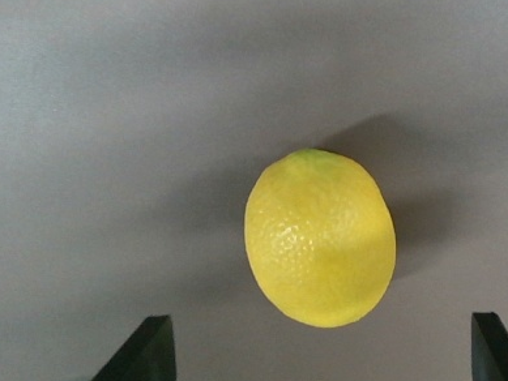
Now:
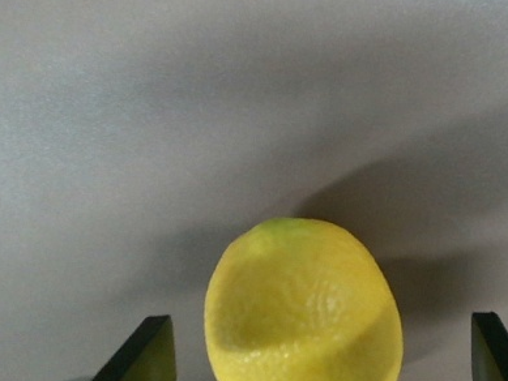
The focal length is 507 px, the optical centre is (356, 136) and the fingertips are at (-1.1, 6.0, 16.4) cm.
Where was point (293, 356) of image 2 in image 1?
[317, 249]
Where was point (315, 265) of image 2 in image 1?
[337, 185]
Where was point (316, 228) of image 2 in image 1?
[338, 159]
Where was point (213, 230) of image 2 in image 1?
[246, 159]
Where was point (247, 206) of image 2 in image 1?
[276, 142]
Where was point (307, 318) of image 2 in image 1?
[329, 223]
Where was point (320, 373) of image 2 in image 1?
[337, 263]
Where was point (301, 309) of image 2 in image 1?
[324, 216]
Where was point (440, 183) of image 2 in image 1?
[436, 133]
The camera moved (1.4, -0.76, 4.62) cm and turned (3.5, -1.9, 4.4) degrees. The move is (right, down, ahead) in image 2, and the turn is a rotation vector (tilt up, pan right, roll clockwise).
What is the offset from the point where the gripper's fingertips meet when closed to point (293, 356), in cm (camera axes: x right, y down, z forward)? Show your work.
In image 1: (317, 249)
Lens distortion: small
Corrected for the turn = (317, 249) rotated by (-3.5, 1.9, -4.4) degrees = (343, 284)
Disparity in y = 284 - 356 = -72 px
Pixels from centre = 284 - 136 = 148 px
Depth = (focal length × move down - pixels from centre × move ahead) / disparity = (507 × (-0.76) - 148 × 4.62) / (-72) = (-385.32 - 683.76) / (-72) = -1069.08 / (-72) = 14.8 cm
Right of the camera = (x - centre x) × depth / focal length = (293 - 356) × 14.8 / 507 = -1.8 cm
Down from the camera = (y - centre y) × depth / focal length = (356 - 136) × 14.8 / 507 = 6.4 cm
From the fingertips = (right, down, depth) - fingertips = (-1.8, 6.4, 14.8) - (-1.1, 6.0, 16.4) = (-0.7, 0.4, -1.6) cm
Between the fingers? yes
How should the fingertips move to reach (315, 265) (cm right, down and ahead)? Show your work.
In image 1: (337, 185)
Lens distortion: small
Corrected for the turn = (337, 185) rotated by (-3.5, 1.9, -4.4) degrees = (359, 217)
Disparity in y = 217 - 265 = -48 px
Pixels from centre = 217 - 136 = 81 px
Depth = (focal length × move down - pixels from centre × move ahead) / disparity = (507 × (-0.76) - 81 × 4.62) / (-48) = (-385.32 - 374.22) / (-48) = -759.54 / (-48) = 15.8 cm
Right of the camera = (x - centre x) × depth / focal length = (315 - 356) × 15.8 / 507 = -1.3 cm
Down from the camera = (y - centre y) × depth / focal length = (265 - 136) × 15.8 / 507 = 4.0 cm
From the fingertips = (right, down, depth) - fingertips = (-1.3, 4.0, 15.8) - (-1.1, 6.0, 16.4) = (-0.2, -2.0, -0.6) cm
Between the fingers? no
